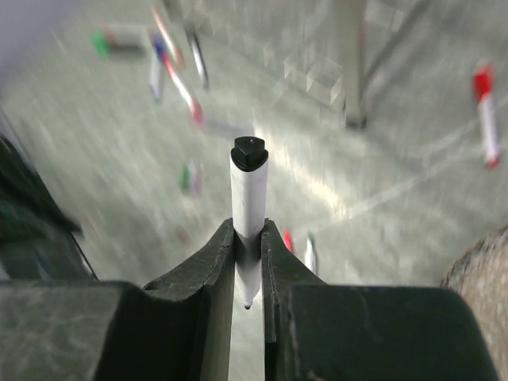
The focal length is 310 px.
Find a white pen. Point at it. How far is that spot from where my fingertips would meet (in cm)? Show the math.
Where the fingertips would meet: pixel (248, 227), depth ≈ 14.9 cm
White pen: pixel (249, 155), depth ≈ 10.3 cm
Ahead = object depth − fingertip depth = 10.3 − 14.9 = -4.6 cm
Right of the fingertips ≈ 0.2 cm
Down from the fingertips ≈ -2.9 cm
Straight-line distance = √(ahead² + right² + down²) = √((-4.6)² + 0.2² + (-2.9)²) = 5.4 cm
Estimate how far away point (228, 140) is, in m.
0.414
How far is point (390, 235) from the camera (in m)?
0.318
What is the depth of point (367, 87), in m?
0.369
